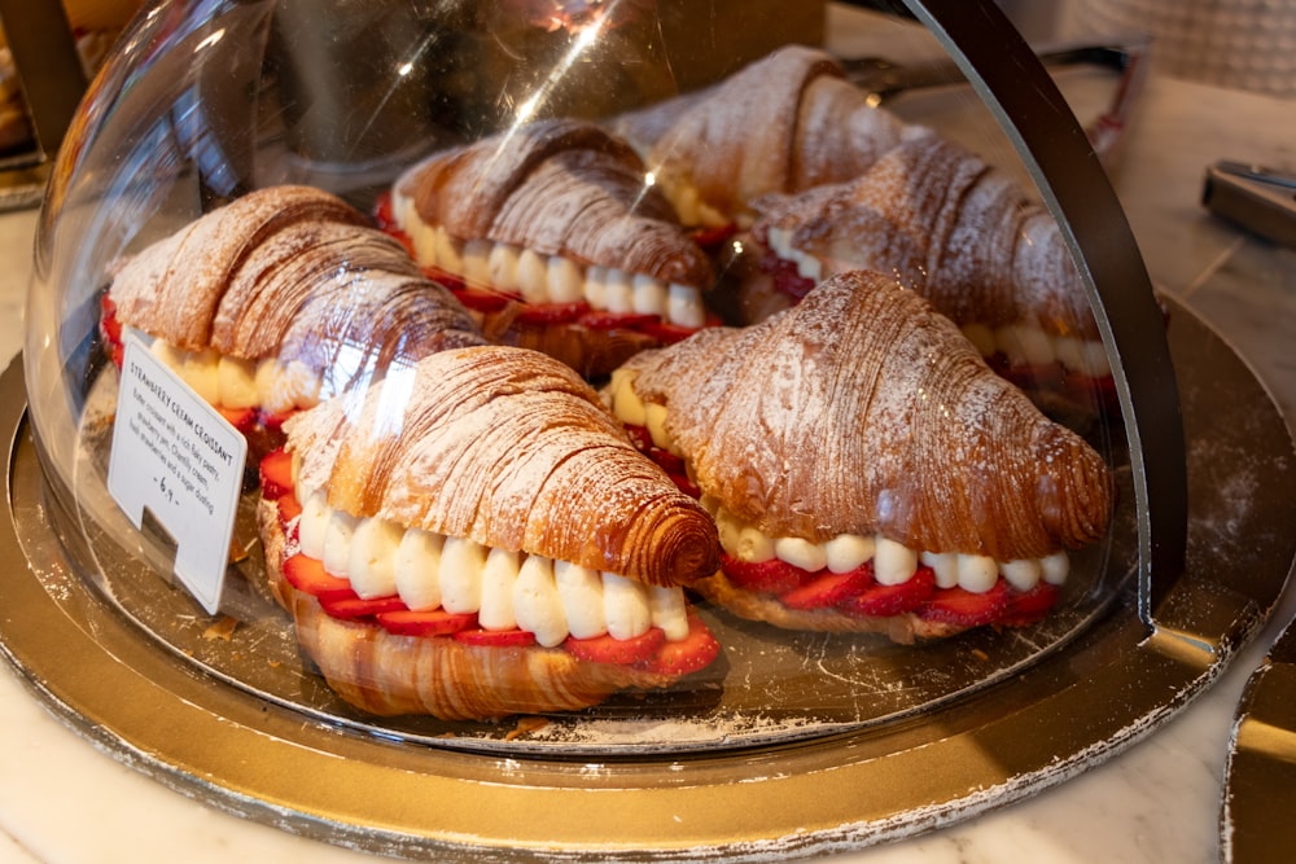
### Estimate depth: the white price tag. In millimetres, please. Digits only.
570

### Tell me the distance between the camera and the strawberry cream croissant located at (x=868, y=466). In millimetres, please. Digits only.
554

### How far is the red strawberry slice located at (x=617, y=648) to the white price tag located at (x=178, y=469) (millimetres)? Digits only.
147

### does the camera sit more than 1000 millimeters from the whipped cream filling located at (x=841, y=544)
Nope.

